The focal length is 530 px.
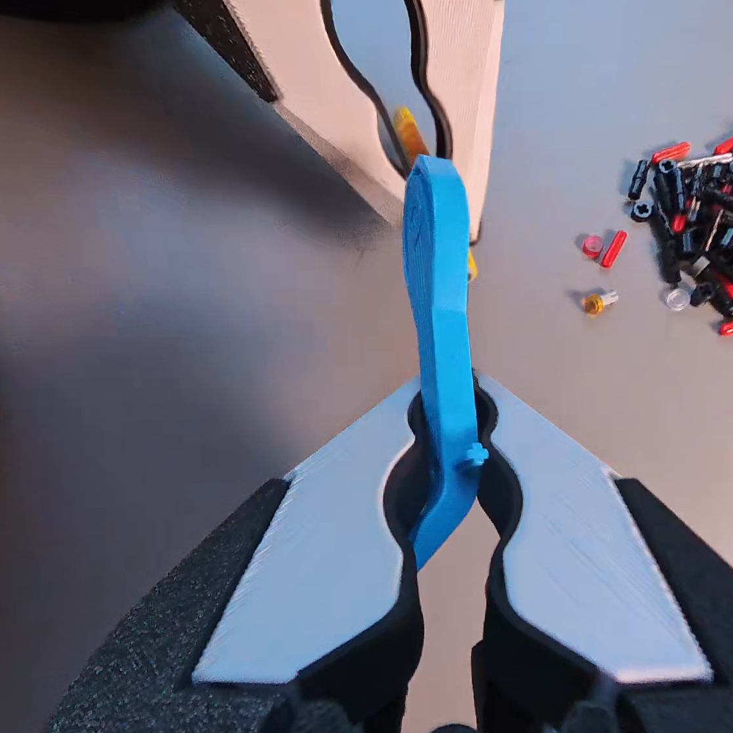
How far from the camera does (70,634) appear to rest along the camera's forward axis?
0.201 m

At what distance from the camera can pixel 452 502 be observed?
102 mm

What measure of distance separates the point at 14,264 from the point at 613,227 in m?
0.248

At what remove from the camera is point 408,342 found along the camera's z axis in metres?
0.211

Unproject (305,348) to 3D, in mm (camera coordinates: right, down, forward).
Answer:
(-21, -5, 218)

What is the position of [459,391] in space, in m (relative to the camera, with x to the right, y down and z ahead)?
(0.021, 0.006, 0.110)

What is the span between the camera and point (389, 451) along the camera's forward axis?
101 millimetres

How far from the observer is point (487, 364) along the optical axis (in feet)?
0.660

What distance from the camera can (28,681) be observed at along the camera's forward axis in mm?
198

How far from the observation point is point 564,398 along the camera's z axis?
0.625 feet

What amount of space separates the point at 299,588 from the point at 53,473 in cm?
18.2

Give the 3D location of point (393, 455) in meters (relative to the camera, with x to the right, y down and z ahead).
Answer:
(0.006, 0.018, 0.100)

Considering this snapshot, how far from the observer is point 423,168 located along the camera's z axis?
12.5 centimetres

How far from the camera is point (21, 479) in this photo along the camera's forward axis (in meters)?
0.224
